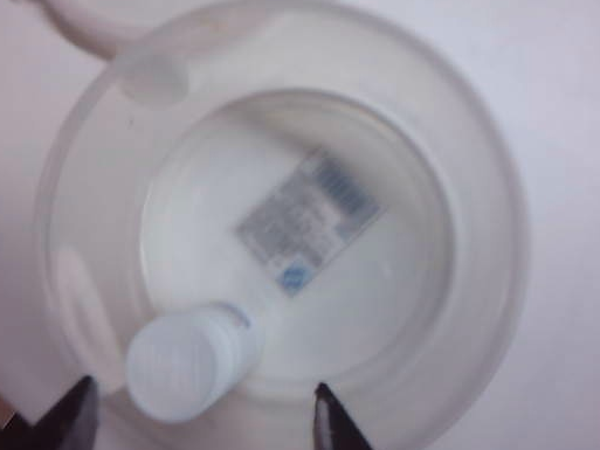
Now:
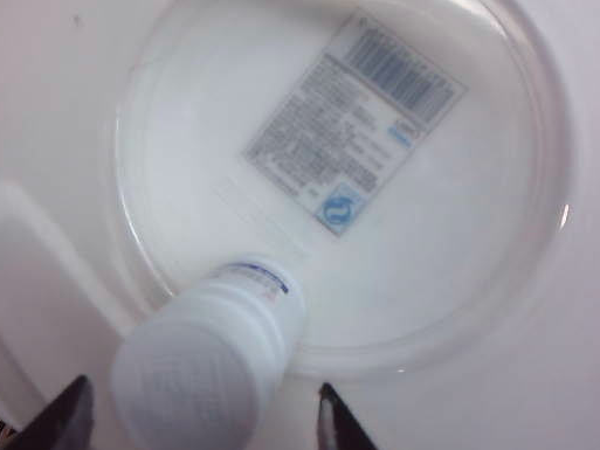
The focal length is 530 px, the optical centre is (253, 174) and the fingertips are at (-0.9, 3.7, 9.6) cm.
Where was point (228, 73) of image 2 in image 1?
[230, 173]
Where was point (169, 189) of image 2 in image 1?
[176, 248]
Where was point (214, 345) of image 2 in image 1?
[196, 339]
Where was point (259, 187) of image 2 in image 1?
[240, 254]
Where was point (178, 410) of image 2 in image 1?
[166, 379]
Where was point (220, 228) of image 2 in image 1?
[208, 279]
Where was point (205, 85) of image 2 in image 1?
[212, 179]
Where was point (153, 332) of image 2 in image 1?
[158, 328]
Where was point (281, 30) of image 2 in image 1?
[269, 150]
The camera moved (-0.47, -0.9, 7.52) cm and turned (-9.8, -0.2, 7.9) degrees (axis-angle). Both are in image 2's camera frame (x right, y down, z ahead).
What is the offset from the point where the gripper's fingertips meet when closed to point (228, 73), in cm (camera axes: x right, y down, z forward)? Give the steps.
Match in image 1: (230, 173)
Lens distortion: small, but the shift is too small to rely on once the turn is undone
Depth ≈ 17.6 cm
Right of the camera = (x - centre x) · depth / focal length = (228 - 253) · 17.6 / 530 = -0.8 cm
Down from the camera = (y - centre y) · depth / focal length = (73 - 174) · 17.6 / 530 = -3.4 cm
Offset = (right, down, depth) - fingertips = (-0.8, -3.4, 17.6) - (-0.9, 3.7, 9.6) = (0.1, -7.1, 8.0) cm
Is that point where the fingertips would close? no
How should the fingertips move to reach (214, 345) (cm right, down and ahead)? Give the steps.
Match in image 1: (196, 339)
Lens distortion: small
Corrected for the turn = (196, 339) rotated by (9.8, 0.2, -7.9) degrees = (216, 250)
Parallax in y = 250 - 345 = -95 px
Pixels from centre = 250 - 174 = 76 px
Depth = (focal length · move down - pixels from centre · move ahead) / parallax = (530 · (-0.9) - 76 · 7.52) / (-95) = (-477 - 571.52) / (-95) = -1048.52 / (-95) = 11.0 cm
Right of the camera = (x - centre x) · depth / focal length = (214 - 253) · 11.0 / 530 = -0.8 cm
Down from the camera = (y - centre y) · depth / focal length = (345 - 174) · 11.0 / 530 = 3.5 cm
Offset = (right, down, depth) - fingertips = (-0.8, 3.5, 11.0) - (-0.9, 3.7, 9.6) = (0.1, -0.2, 1.4) cm
Is that point where the fingertips would close? maybe
